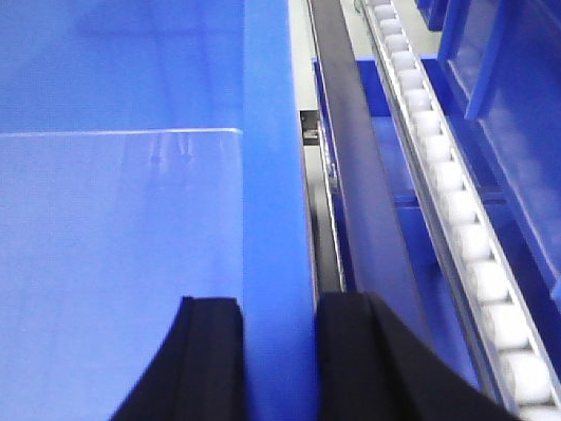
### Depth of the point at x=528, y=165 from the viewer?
It's 0.403 m away.

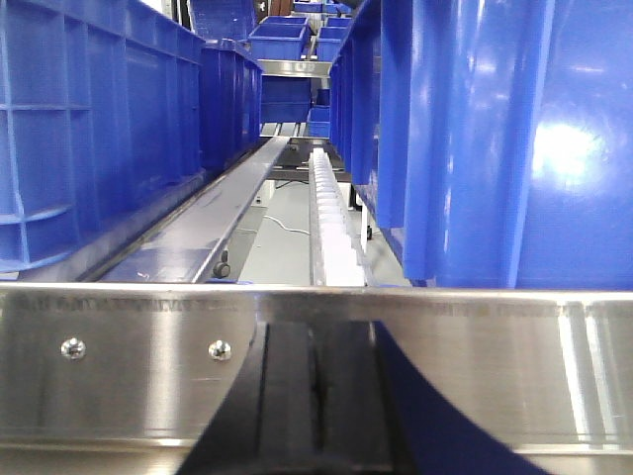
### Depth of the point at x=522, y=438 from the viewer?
It's 0.210 m away.

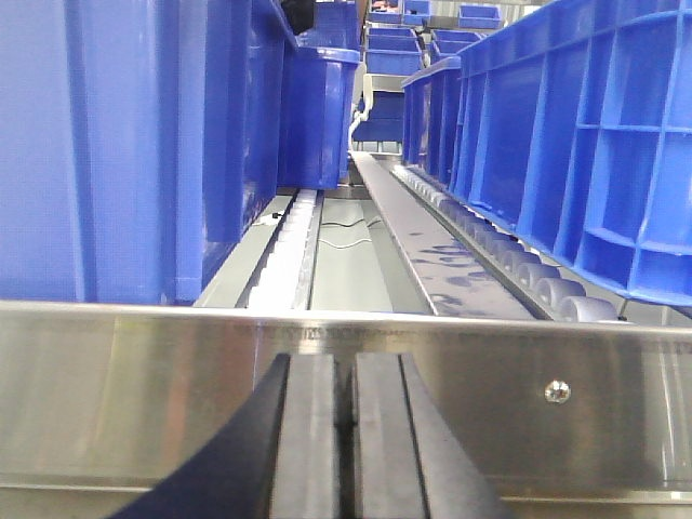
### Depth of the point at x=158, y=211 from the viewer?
It's 0.226 m away.

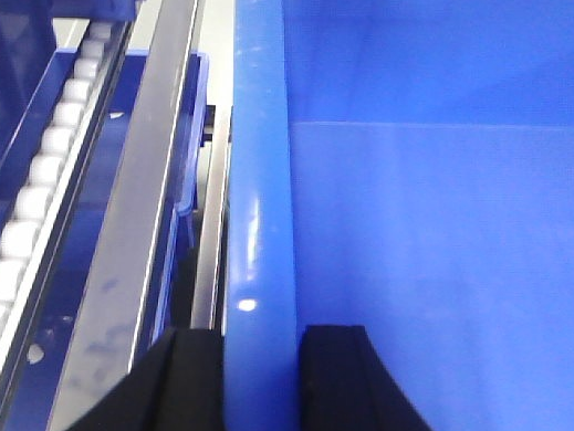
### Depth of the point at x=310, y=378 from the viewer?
It's 0.096 m away.

